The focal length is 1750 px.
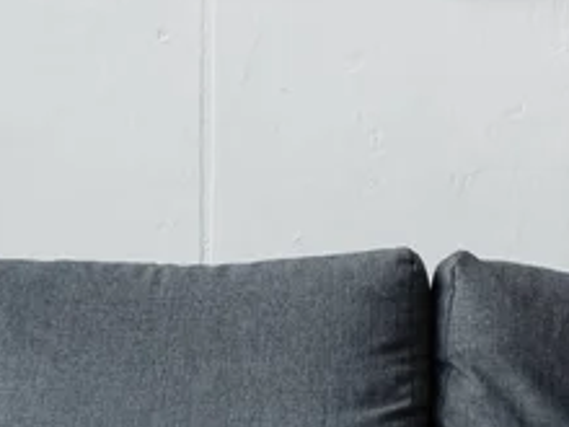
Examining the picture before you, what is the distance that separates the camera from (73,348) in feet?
9.33

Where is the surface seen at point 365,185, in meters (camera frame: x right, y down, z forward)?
(0.15, -0.05, 3.32)

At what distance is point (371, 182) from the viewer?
332 centimetres

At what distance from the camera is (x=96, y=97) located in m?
3.39

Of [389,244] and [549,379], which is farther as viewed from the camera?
[389,244]

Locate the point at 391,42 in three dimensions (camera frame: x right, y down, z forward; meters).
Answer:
(0.20, -0.32, 3.31)

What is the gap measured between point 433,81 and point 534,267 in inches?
21.5

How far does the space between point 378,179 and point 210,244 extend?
342 mm

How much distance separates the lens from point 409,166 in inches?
130

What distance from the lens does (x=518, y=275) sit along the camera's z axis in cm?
285

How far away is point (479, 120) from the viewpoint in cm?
329

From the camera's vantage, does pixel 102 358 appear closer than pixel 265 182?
Yes

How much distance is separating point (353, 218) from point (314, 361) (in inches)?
22.8

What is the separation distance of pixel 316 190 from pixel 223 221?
19 centimetres

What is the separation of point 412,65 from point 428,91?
2.2 inches

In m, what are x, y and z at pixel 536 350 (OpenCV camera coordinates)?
(0.40, 0.22, 2.77)

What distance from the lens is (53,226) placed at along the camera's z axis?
11.2 ft

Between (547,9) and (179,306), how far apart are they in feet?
3.06

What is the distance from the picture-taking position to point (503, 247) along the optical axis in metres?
3.29

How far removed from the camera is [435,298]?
2908 mm

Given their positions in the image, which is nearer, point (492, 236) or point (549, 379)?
point (549, 379)
